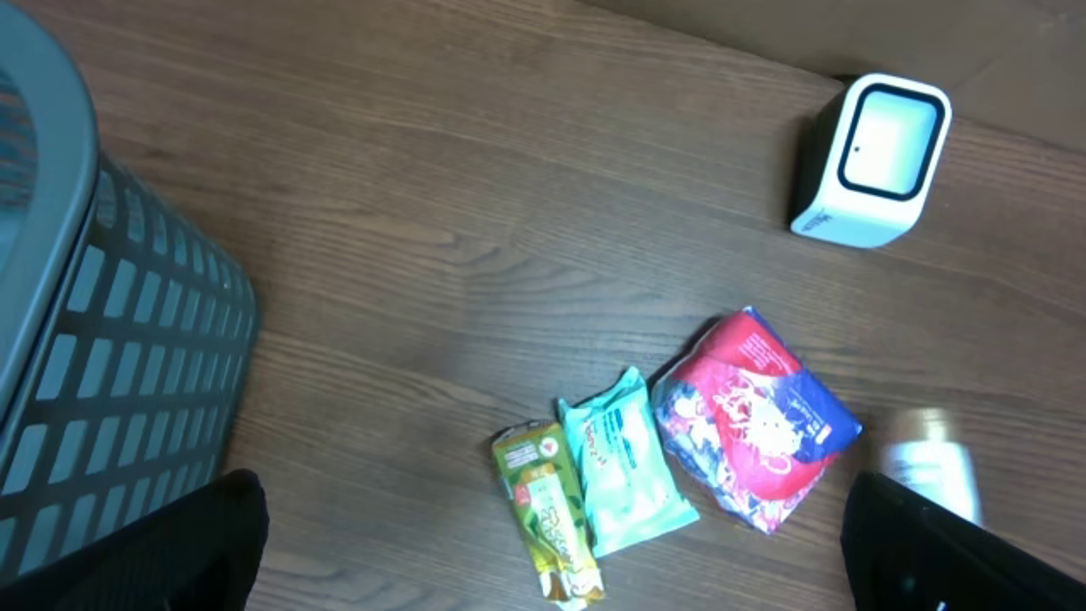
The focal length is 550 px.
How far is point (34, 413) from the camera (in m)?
0.207
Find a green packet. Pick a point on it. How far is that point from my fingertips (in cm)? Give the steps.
Where the fingertips would meet: pixel (540, 503), depth ≈ 9.5 cm
Green packet: pixel (638, 508), depth ≈ 43.1 cm
Forward = object depth − fingertip depth = 43.1 − 9.5 = 33.6 cm
Right of the fingertips ≈ 7.4 cm
Down from the fingertips ≈ 12.3 cm
Total distance = √(forward² + right² + down²) = √(33.6² + 7.4² + 12.3²) = 36.5 cm
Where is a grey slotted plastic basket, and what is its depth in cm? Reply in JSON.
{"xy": [129, 319], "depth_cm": 25.4}
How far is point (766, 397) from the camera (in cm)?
41.7
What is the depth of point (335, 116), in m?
0.488
